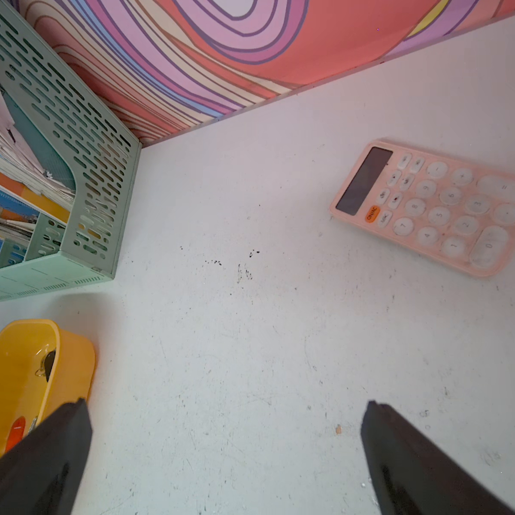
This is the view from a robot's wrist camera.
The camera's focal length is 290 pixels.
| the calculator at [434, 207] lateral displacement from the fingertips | right by 18 cm |
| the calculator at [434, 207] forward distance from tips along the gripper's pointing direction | 18 cm |
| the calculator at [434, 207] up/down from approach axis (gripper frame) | up by 1 cm |
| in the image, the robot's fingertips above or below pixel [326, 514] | above |
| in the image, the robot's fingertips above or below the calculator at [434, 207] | below |
